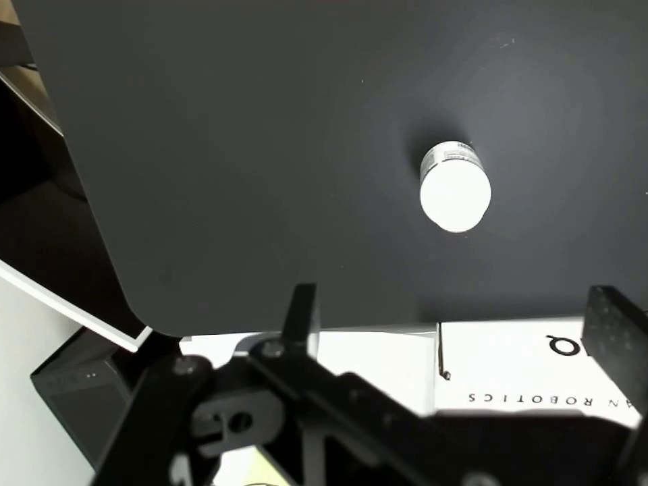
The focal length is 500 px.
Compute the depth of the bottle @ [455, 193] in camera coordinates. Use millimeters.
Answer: Approximately 374 millimeters.
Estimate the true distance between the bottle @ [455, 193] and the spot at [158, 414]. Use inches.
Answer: That's roughly 12.5 inches.
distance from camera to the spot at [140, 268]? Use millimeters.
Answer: Estimated at 567 millimeters.
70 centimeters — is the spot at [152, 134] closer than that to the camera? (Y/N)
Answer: Y
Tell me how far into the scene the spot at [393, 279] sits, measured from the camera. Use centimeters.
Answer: 52.1 centimeters or so.
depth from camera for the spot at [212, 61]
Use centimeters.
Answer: It's 45.3 centimeters away.
